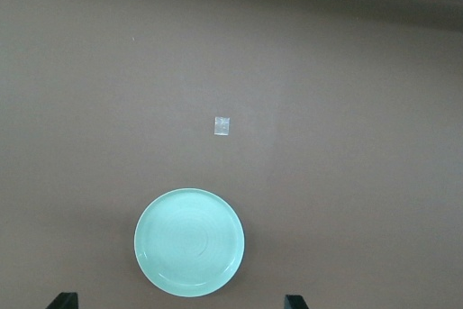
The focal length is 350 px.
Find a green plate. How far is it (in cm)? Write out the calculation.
Position in the image: (188, 239)
Endpoints: (134, 242), (243, 242)
Size in the image = 243 - 134 = 109 px
True size ≈ 18.4 cm
Distance from the camera = focal length * true size / size in the image = 350 * 18.4 / 109 = 59.1 cm
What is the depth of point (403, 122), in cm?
58.9
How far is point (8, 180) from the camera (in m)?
0.599
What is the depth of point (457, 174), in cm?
59.2
